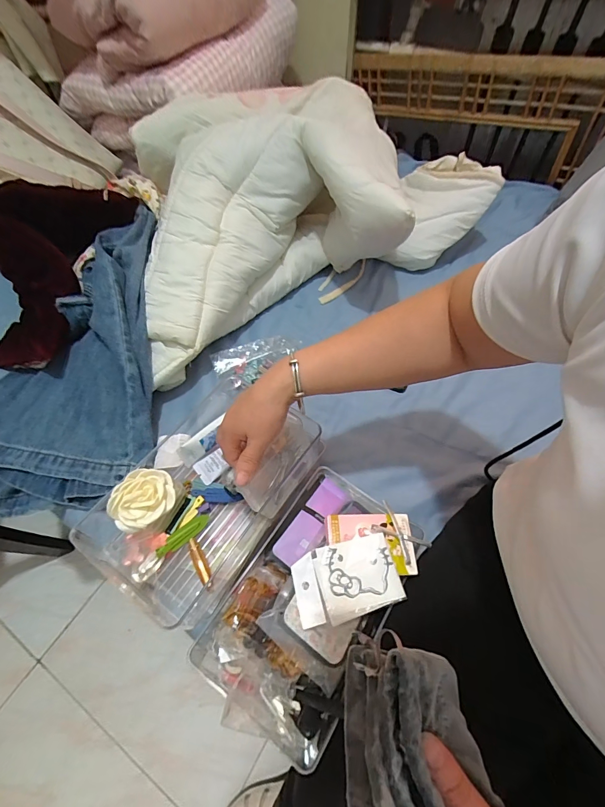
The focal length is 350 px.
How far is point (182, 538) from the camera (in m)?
0.407
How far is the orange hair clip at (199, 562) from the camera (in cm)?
40.4
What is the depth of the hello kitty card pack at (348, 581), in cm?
37.6
